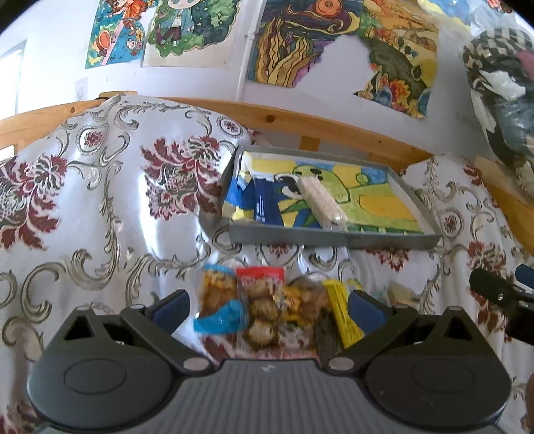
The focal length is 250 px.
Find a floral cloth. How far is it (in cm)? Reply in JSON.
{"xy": [100, 200], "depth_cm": 27.7}
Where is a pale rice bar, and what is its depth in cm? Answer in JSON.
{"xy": [322, 202], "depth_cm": 36.8}
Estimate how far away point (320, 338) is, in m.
0.239
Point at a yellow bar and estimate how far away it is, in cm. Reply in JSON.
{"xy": [340, 310], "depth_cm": 25.3}
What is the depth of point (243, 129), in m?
0.508
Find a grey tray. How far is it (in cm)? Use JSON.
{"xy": [334, 235], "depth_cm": 32.1}
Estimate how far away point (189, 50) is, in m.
0.506
